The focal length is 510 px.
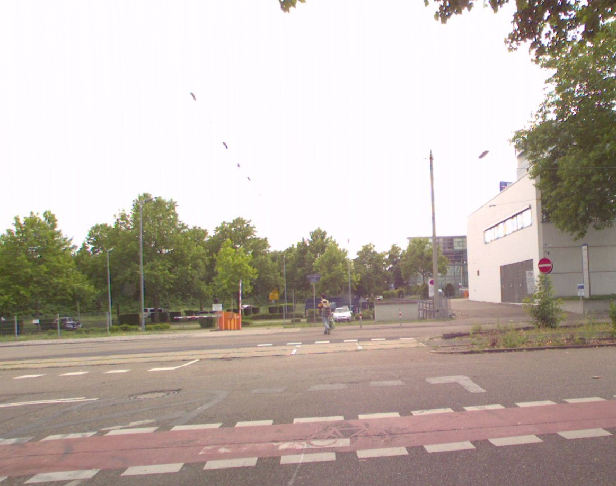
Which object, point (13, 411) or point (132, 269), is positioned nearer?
point (13, 411)

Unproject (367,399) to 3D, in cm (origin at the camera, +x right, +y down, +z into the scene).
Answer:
(90, 225, 727)

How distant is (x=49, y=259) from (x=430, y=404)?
62.9 m

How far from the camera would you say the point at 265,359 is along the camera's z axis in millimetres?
13958

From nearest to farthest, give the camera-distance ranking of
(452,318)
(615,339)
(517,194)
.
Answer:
(615,339), (452,318), (517,194)

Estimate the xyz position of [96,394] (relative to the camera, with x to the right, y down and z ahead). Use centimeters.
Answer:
(-362, 268, 981)

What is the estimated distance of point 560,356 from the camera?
10.5 metres

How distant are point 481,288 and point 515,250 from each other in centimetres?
1224

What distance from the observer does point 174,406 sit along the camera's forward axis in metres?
7.85

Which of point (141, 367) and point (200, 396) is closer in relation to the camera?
point (200, 396)

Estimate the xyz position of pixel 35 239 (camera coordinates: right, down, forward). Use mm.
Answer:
(-28743, -54, 63600)

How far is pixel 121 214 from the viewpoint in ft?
245

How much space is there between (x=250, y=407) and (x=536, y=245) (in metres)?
33.1

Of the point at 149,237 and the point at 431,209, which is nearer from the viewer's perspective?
the point at 431,209

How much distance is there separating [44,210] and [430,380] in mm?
66013

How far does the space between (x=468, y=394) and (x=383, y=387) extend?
1.53 metres

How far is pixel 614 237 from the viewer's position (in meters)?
34.2

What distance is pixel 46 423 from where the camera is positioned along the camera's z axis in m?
7.45

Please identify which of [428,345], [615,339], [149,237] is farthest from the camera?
[149,237]

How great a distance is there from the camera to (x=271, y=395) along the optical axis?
8205 mm

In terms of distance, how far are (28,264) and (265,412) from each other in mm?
60843

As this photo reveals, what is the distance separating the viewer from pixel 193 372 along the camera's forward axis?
11874 mm

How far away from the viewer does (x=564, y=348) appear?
1204 centimetres
